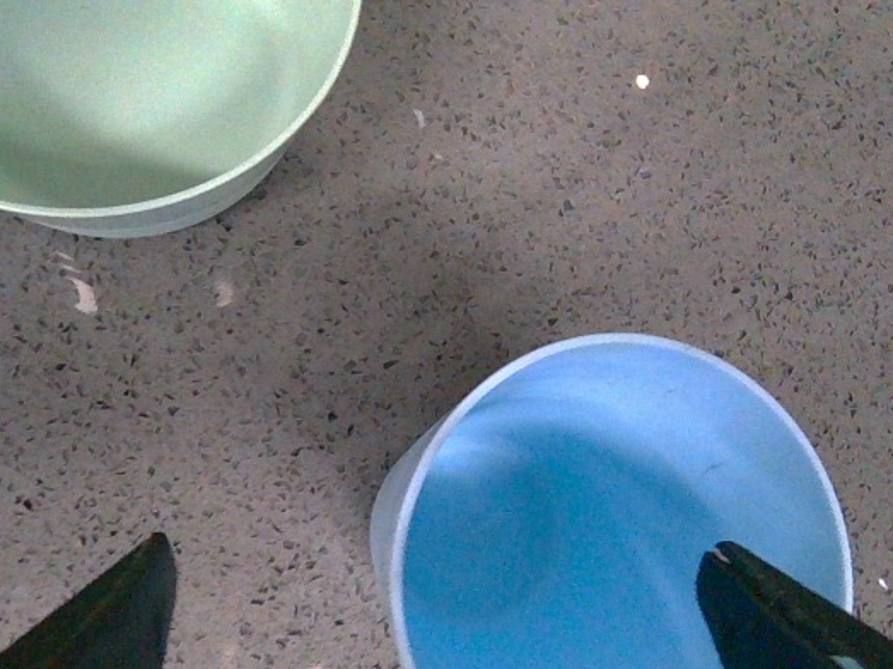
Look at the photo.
How far in the gripper's pointing direction does the mint-green bowl at <82, 103> lie beyond the fingertips? (in m)
0.118 metres
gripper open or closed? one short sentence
It's open, with the two fingertips spread wide apart.
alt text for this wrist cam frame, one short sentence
Top-down view of a blue bowl and a pale green bowl on a speckled grey-brown surface, with dark gripper fingertips at the bottom corners.
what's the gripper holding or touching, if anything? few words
Nothing grasped, as far as visible
